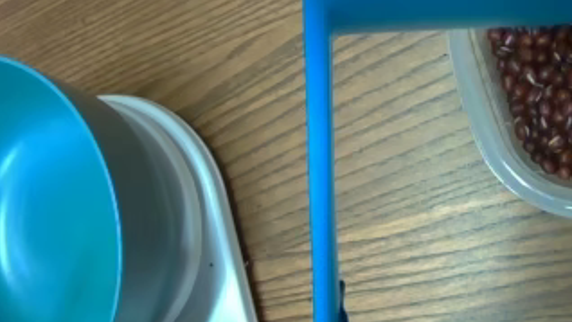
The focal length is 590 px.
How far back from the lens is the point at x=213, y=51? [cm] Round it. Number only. 34
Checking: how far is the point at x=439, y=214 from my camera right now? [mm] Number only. 284
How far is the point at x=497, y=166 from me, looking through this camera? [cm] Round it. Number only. 20
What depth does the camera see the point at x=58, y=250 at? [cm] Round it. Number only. 34
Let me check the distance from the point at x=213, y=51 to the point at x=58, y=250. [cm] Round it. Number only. 14
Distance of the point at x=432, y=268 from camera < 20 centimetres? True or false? False
